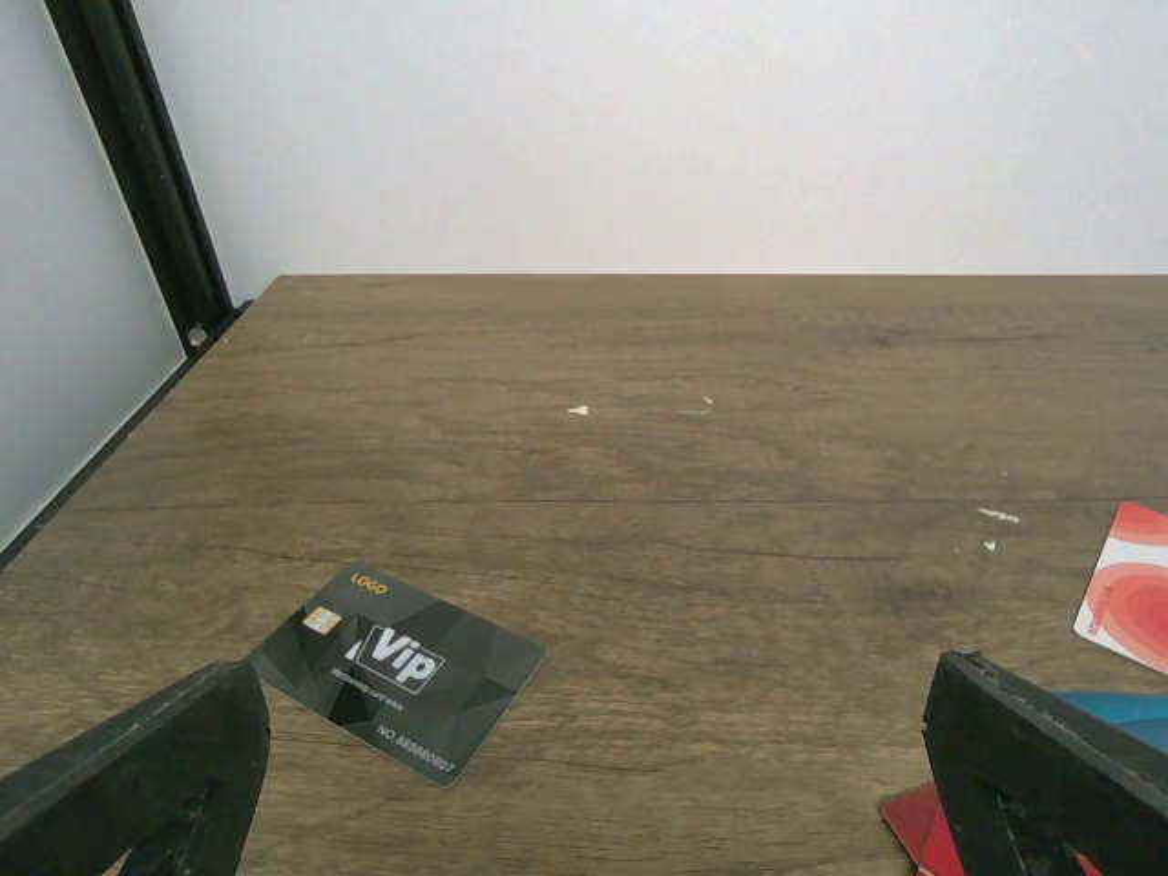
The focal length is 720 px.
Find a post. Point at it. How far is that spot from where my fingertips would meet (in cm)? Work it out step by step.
Where the fingertips would meet: at (595, 704), depth ≈ 9.5 cm
Post: at (146, 174), depth ≈ 42.7 cm
Forward = object depth − fingertip depth = 42.7 − 9.5 = 33.2 cm
Right of the fingertips ≈ -26.9 cm
Down from the fingertips ≈ -19.8 cm
Distance = √(forward² + right² + down²) = √(33.2² + (-26.9)² + (-19.8)²) = 47.1 cm
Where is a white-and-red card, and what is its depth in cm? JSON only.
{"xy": [1136, 588], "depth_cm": 24.9}
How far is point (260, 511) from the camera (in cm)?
29.2
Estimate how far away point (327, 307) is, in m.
0.45
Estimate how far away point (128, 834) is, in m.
0.07
